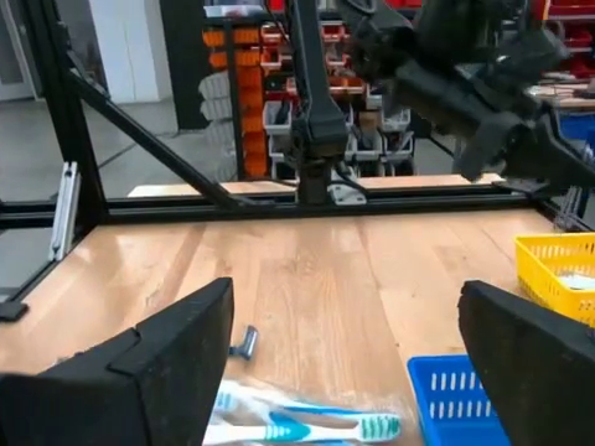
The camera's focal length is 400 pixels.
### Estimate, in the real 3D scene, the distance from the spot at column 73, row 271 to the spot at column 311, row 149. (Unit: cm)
About 36.4 cm

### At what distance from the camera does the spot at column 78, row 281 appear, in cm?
About 50.1 cm

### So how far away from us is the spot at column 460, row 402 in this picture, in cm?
About 29.0 cm

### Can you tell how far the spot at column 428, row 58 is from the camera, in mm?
About 380 mm

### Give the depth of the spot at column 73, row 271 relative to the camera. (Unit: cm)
About 52.4 cm

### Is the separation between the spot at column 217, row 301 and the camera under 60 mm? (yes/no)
No

